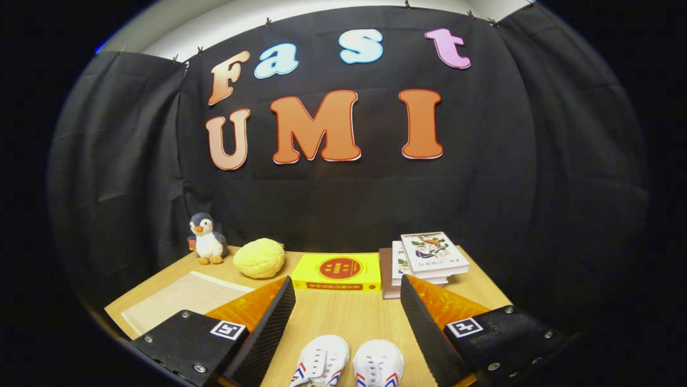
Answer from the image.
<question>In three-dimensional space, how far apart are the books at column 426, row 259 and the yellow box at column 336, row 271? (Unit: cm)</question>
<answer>Roughly 25.3 cm.</answer>
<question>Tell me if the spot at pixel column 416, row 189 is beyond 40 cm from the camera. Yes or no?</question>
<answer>Yes.</answer>
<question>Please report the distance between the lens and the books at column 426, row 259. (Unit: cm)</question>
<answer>Roughly 49.3 cm.</answer>
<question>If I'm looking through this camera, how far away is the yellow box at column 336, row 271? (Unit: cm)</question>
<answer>Roughly 55.9 cm.</answer>
